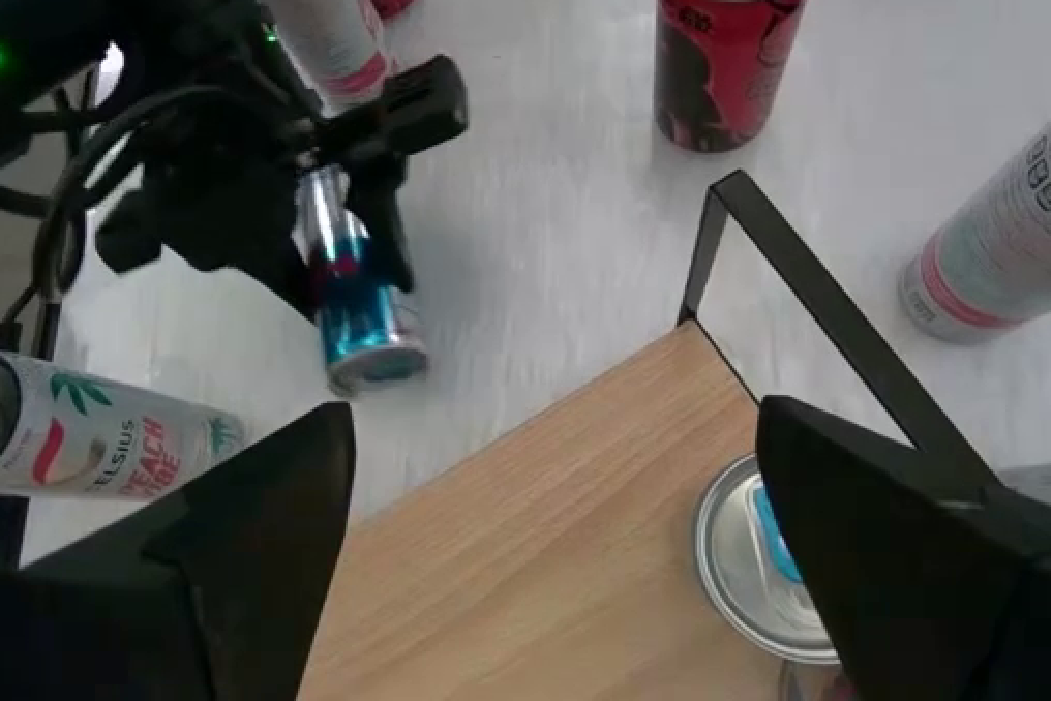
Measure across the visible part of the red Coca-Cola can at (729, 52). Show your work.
True span ≈ 5.9 cm
Opposite edges: (656, 50), (788, 55)
Span in the image = √((788 − 656)² + (55 − 50)²) = 132 px
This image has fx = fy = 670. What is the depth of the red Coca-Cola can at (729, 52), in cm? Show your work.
Depth = focal length × true span / span in the image = 670 × 5.9 / 132 = 29.9 cm
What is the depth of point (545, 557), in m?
0.30
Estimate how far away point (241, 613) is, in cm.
6.6
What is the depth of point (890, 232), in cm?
35.6
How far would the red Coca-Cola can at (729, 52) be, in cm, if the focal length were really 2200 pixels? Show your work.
Depth = focal length × true span / span in the image = 2200 × 5.9 / 132 = 98.3 cm
